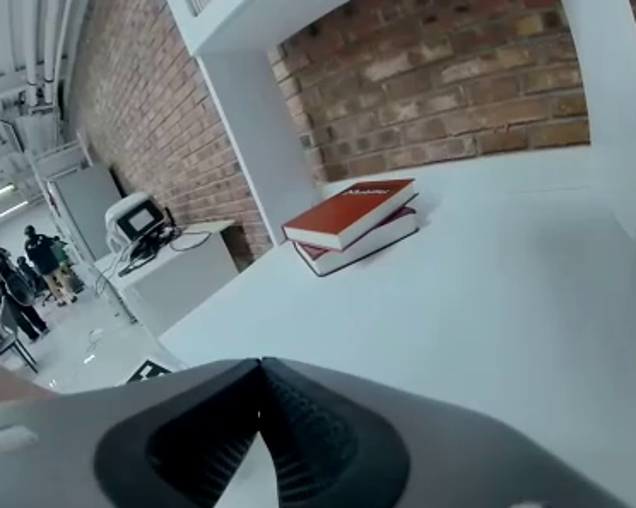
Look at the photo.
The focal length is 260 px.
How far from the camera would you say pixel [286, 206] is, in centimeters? 65.9 cm
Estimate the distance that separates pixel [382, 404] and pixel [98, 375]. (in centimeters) 238.7 cm
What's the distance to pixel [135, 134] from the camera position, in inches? 50.3 in
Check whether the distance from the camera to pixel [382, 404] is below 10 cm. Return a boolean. true
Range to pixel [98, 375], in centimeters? 147.8 cm
